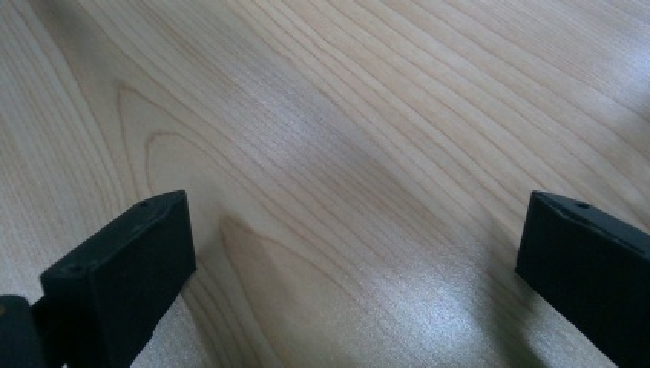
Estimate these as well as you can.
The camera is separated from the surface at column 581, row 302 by 6.9 cm.
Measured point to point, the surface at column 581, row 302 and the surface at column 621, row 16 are 14.4 cm apart.
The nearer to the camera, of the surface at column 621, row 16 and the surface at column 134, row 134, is the surface at column 134, row 134.
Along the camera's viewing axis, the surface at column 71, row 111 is 12.1 cm out.
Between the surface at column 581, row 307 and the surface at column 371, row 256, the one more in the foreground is the surface at column 581, row 307.
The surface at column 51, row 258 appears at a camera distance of 9.7 cm.
